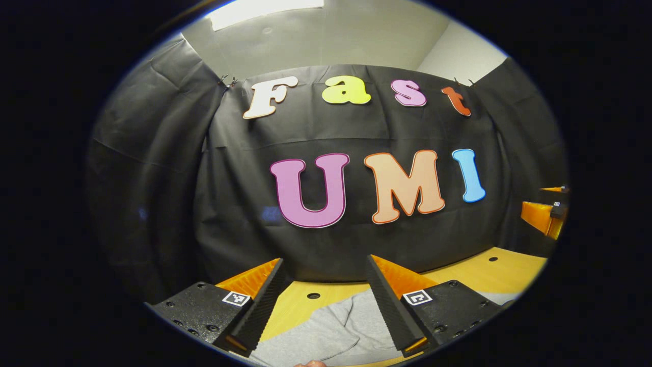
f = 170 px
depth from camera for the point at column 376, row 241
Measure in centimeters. Approx. 57.8 centimeters.
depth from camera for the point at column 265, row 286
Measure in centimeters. Approx. 8.4 centimeters.
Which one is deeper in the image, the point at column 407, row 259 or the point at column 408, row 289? The point at column 407, row 259.
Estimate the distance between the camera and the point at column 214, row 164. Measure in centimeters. Approx. 62.3 centimeters.
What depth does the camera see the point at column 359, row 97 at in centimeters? Approx. 67.2 centimeters.
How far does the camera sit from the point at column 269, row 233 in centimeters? Approx. 62.1 centimeters.
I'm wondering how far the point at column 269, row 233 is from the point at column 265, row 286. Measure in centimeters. Approx. 58.8 centimeters.
